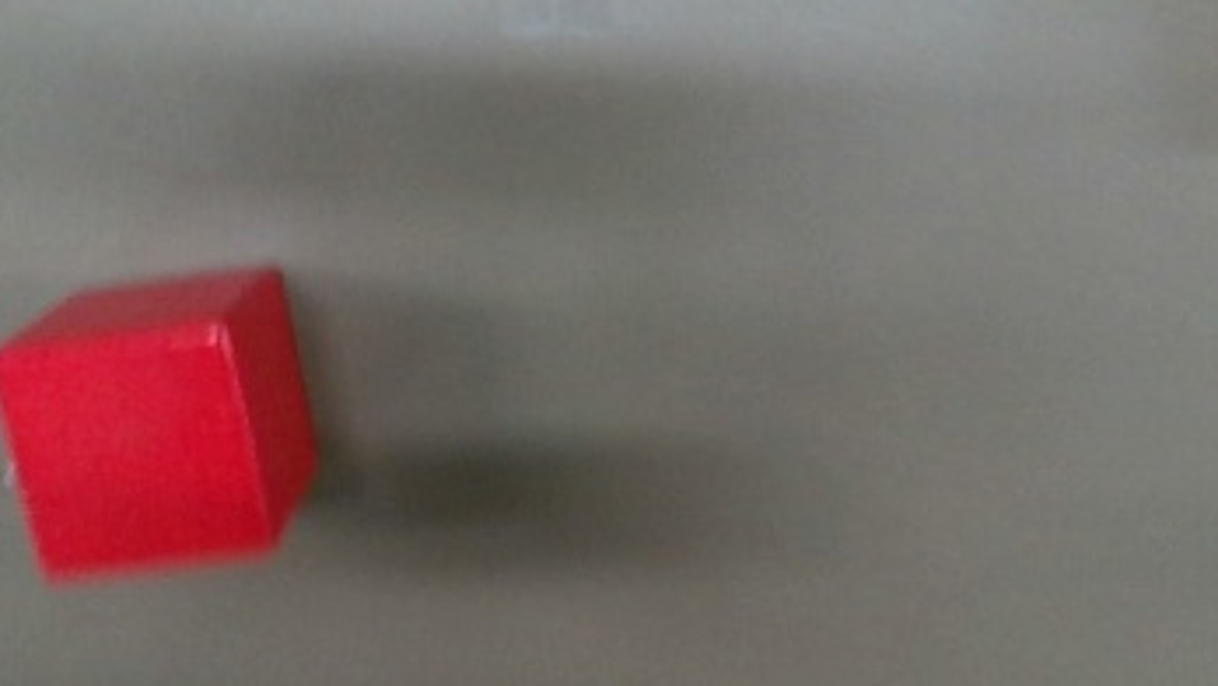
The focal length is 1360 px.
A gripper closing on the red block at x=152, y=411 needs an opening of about 6.3 centimeters.
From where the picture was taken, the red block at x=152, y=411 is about 25.9 centimeters away.
